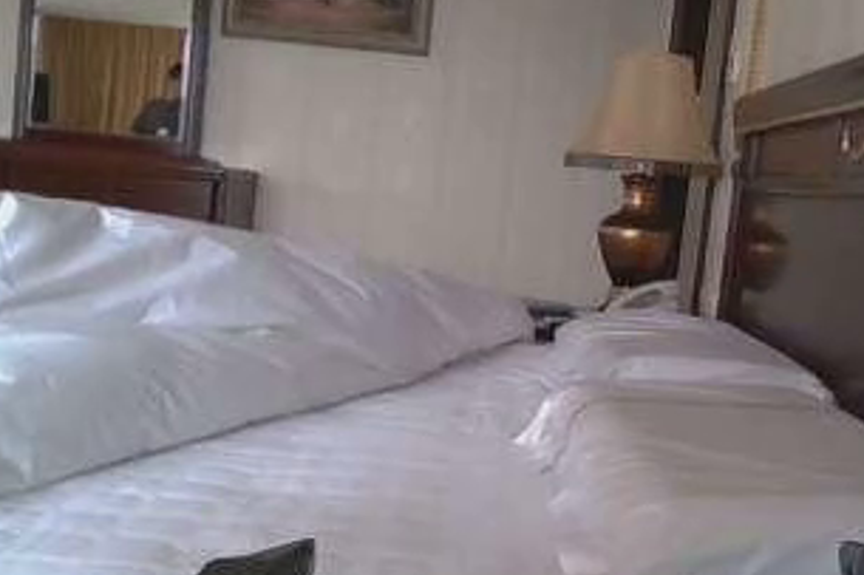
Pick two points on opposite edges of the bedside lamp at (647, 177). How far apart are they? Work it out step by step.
Physical size: about 53.9 cm
Opposite edges: (617, 66), (669, 257)
Size in pixels = sqrt((669 - 617)^2 + (257 - 66)^2) = 198 px
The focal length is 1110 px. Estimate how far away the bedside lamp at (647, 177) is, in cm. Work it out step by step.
Distance from the camera = focal length * physical size / size in pixels = 1110 * 53.9 / 198 = 302.2 cm
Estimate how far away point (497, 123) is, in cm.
431.9
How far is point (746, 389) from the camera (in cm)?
147.4
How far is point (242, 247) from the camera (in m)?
1.544
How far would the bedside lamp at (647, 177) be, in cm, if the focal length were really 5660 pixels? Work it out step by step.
Distance from the camera = focal length * physical size / size in pixels = 5660 * 53.9 / 198 = 1540.8 cm
